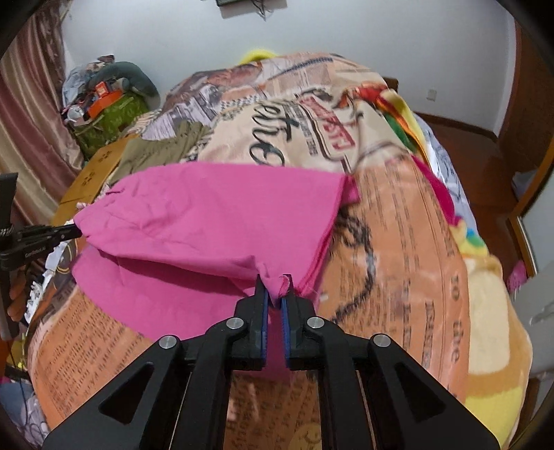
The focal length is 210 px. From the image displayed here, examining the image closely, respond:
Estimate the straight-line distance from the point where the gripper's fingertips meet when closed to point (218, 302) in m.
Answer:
0.05

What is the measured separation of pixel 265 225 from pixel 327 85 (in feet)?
1.51

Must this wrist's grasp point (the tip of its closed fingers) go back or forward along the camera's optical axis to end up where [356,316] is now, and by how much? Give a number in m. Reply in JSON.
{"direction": "forward", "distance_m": 0.029}

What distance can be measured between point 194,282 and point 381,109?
0.44m

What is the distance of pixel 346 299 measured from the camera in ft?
0.54

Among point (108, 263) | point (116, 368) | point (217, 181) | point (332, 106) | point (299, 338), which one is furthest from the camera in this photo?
point (332, 106)

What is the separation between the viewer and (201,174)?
9.66 inches

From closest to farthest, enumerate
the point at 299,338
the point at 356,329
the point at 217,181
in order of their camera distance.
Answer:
the point at 299,338 → the point at 356,329 → the point at 217,181

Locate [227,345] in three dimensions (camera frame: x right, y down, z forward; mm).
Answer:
(-15, 41, 67)

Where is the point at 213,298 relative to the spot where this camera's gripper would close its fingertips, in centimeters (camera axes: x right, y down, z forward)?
(-4.4, 1.5, 2.4)

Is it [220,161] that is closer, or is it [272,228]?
[272,228]

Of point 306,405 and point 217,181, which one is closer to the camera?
point 306,405

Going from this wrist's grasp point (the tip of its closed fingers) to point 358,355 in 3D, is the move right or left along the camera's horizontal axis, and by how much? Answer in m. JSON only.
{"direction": "right", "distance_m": 0.031}

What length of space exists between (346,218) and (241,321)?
0.21 metres

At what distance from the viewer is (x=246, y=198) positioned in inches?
8.56

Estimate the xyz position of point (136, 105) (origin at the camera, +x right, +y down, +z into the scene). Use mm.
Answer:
(-1054, -988, 1232)

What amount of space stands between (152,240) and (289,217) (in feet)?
0.43

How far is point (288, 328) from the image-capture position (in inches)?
3.11

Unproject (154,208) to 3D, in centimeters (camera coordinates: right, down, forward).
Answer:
(-13.0, -2.4, 21.4)

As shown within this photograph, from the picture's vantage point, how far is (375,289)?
182mm

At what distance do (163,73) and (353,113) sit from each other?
1.60m

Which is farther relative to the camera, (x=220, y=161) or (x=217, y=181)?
(x=220, y=161)

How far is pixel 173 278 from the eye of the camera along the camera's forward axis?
16.3 cm

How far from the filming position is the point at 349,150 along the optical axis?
295mm

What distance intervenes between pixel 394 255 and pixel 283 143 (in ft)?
0.75

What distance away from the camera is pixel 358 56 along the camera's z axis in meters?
0.97

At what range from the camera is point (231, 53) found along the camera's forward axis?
1056mm
